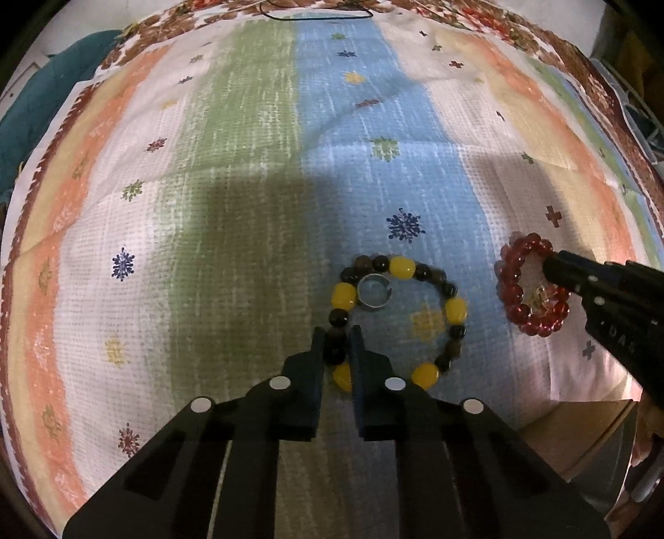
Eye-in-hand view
distance from pixel [201, 88] to pixel [245, 112], in cm?
Roughly 8.7 cm in a straight line.

Estimate the distance between the camera and pixel [245, 112]. (Unit: cm)
Close to 16.9 cm.

Check which of pixel [201, 88] and pixel [266, 166] is farther from the camera.
That's pixel [201, 88].

